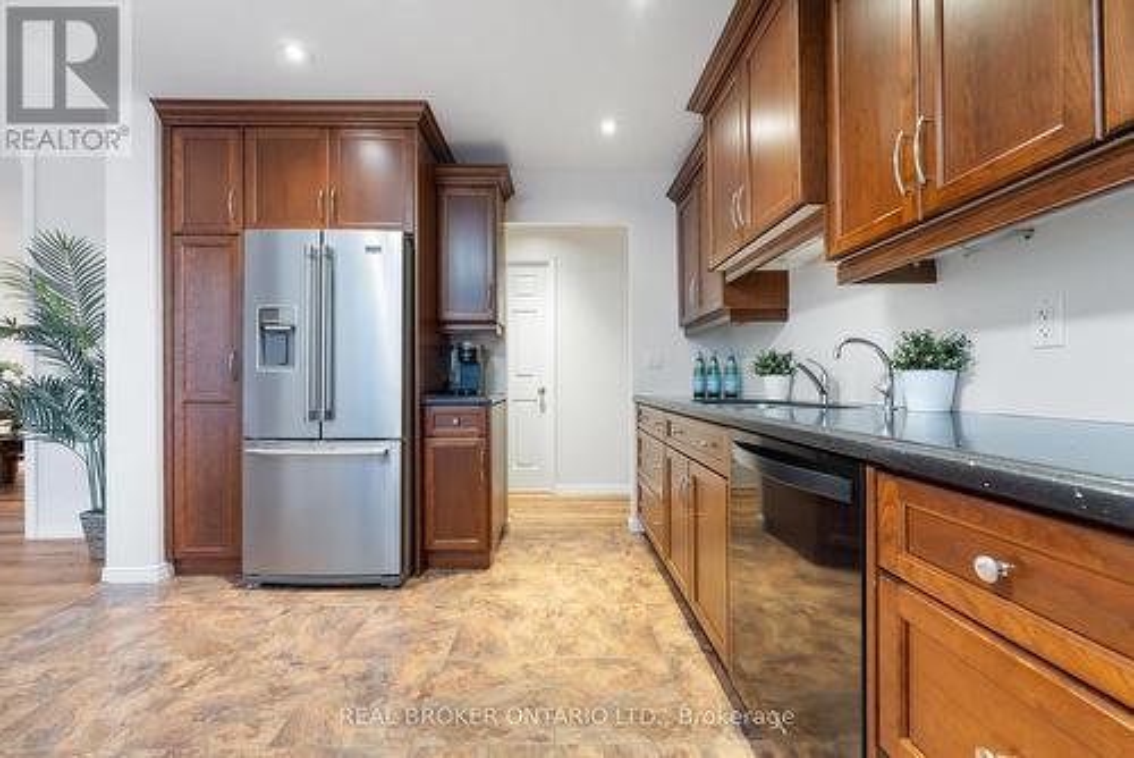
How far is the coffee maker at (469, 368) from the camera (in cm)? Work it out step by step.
Edges: (467, 340), (466, 396)
True span: about 37.2 cm
Span in the image = sqrt((467 - 466)^2 + (396 - 340)^2) = 56 px
Focal length: about 580 px
Depth = focal length * true span / span in the image = 580 * 37.2 / 56 = 385.3 cm
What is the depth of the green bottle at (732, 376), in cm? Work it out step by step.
Edges: (732, 353), (732, 398)
True span: about 27.0 cm
Span in the image = 398 - 353 = 45 px
Depth = focal length * true span / span in the image = 580 * 27.0 / 45 = 348.0 cm
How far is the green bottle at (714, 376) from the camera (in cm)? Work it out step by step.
Edges: (714, 353), (713, 398)
True span: about 26.9 cm
Span in the image = sqrt((714 - 713)^2 + (398 - 353)^2) = 45 px
Depth = focal length * true span / span in the image = 580 * 26.9 / 45 = 346.7 cm
